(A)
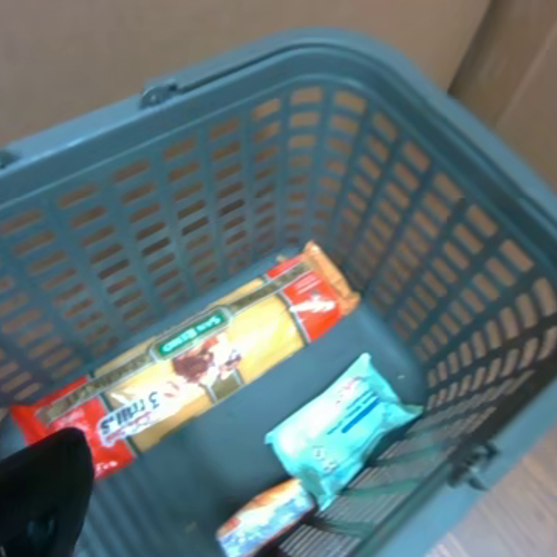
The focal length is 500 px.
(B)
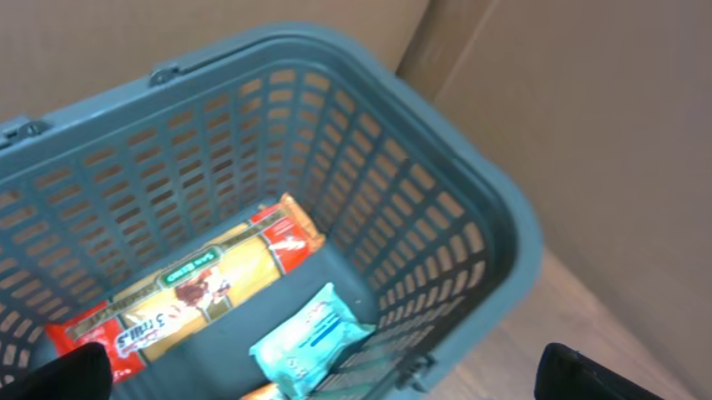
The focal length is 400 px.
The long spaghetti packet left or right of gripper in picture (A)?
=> Left
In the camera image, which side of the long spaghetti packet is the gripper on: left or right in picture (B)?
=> Right
